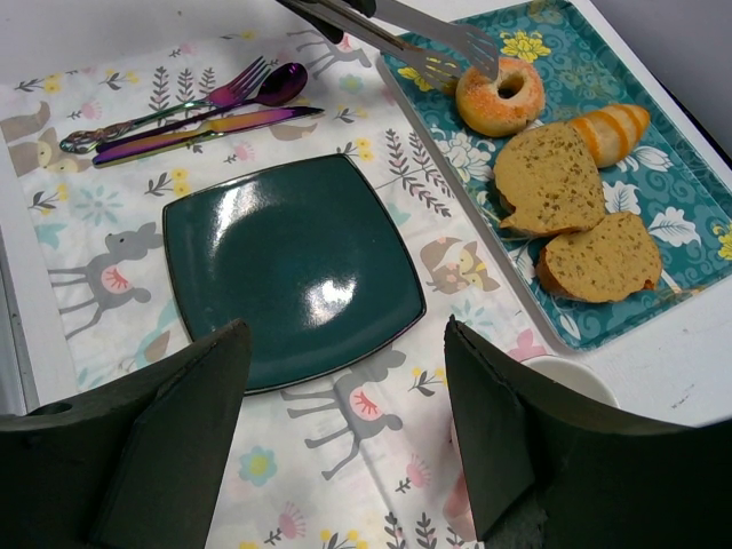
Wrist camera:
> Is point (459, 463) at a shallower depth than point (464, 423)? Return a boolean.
False
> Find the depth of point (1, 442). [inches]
1.8
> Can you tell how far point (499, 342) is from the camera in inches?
14.9
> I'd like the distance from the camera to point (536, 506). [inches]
2.9
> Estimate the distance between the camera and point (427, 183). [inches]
16.9
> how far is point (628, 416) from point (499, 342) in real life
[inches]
12.2
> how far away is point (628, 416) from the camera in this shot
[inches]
3.0
